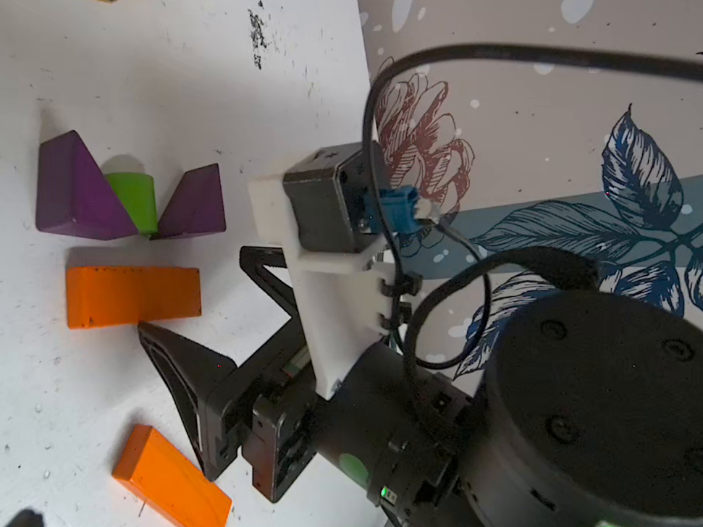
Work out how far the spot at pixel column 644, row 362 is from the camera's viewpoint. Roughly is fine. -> 6 in
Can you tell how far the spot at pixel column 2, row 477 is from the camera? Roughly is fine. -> 7 in
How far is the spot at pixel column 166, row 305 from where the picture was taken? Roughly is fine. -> 10 in
